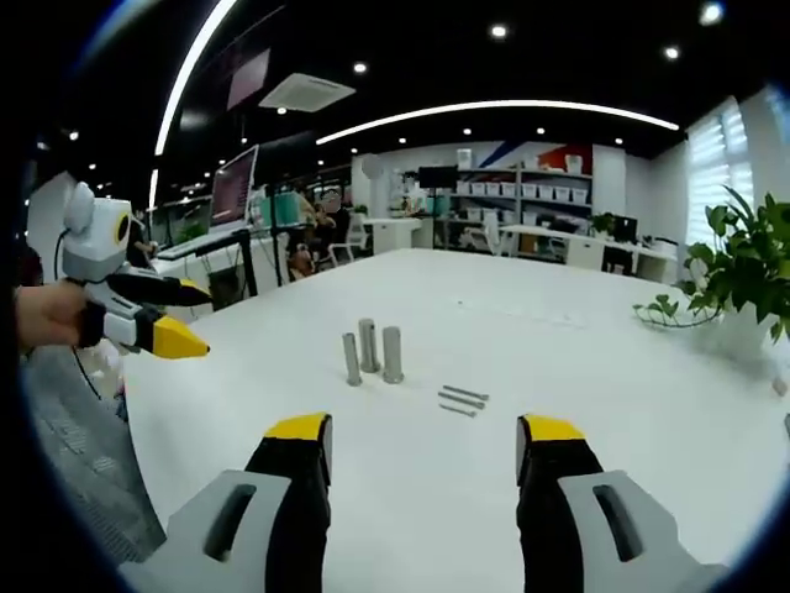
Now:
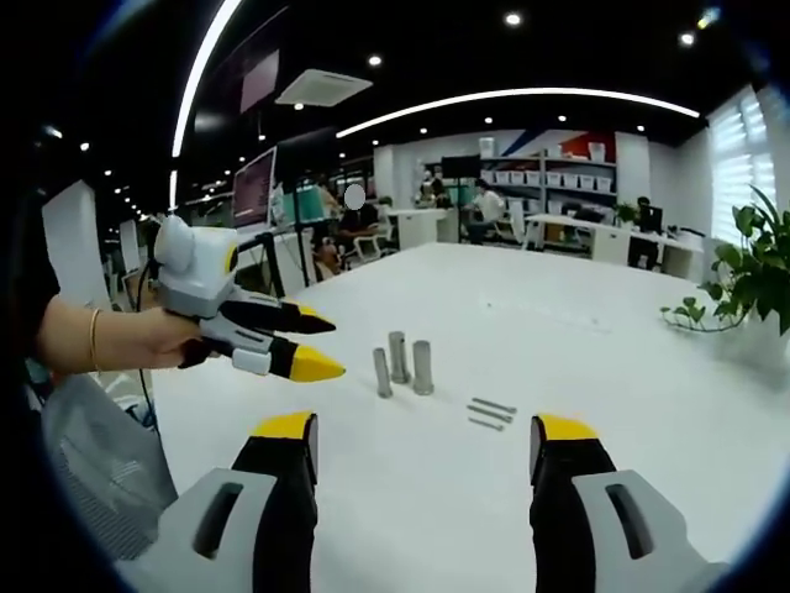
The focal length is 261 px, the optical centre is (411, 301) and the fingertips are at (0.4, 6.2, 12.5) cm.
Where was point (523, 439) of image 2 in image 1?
[501, 430]
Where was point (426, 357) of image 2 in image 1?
[396, 346]
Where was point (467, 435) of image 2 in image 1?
[439, 422]
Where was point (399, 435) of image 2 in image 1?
[369, 421]
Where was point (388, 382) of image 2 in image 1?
[357, 371]
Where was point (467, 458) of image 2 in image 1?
[439, 444]
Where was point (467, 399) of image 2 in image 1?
[437, 387]
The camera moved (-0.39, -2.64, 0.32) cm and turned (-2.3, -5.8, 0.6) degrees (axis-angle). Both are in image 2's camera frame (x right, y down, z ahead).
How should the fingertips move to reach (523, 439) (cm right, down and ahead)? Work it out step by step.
Same point in image 1: (501, 430)
Lens distortion: too large to triangulate
Estimated depth ≈ 21.3 cm
Right of the camera ≈ 11.0 cm
Down from the camera ≈ 13.5 cm
Offset = (right, down, depth) - fingertips = (11.0, 13.5, 21.3) - (0.4, 6.2, 12.5) = (10.6, 7.3, 8.8) cm
Between the fingers? no
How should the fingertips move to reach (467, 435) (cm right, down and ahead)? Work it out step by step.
Same point in image 1: (439, 422)
Lens distortion: too large to triangulate
Estimated depth ≈ 23.0 cm
Right of the camera ≈ 5.5 cm
Down from the camera ≈ 13.3 cm
Offset = (right, down, depth) - fingertips = (5.5, 13.3, 23.0) - (0.4, 6.2, 12.5) = (5.1, 7.1, 10.5) cm
Between the fingers? no
